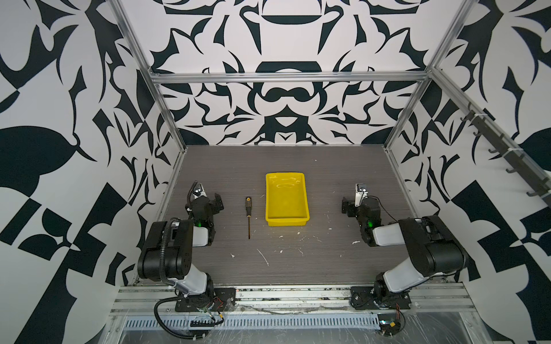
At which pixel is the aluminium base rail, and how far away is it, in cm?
(335, 295), 76.9 cm
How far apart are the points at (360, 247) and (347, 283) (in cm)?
15.4
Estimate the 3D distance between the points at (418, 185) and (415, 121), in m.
0.308
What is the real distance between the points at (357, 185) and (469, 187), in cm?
37.2
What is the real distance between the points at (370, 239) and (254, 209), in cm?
49.3
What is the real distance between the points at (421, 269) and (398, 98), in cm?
84.1
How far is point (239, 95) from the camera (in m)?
1.043
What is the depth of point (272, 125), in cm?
118.1
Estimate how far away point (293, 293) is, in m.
0.770
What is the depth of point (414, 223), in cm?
51.7
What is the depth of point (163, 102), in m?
1.040
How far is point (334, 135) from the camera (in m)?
1.241
